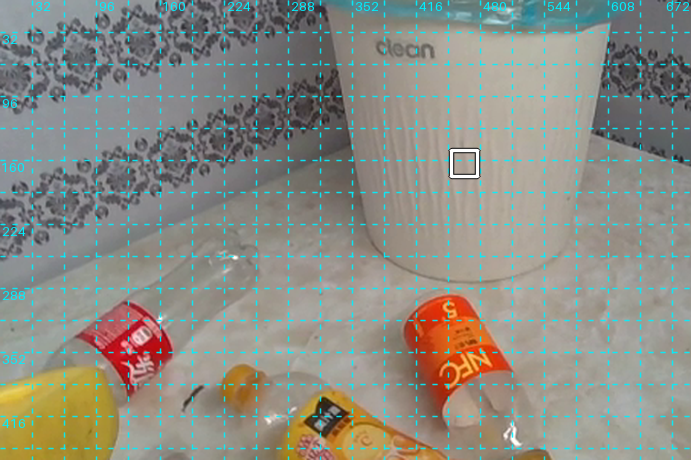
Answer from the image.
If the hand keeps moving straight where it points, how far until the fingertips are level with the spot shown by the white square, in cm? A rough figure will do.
38 centimeters.
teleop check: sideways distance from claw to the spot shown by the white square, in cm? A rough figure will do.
4 centimeters to the right.
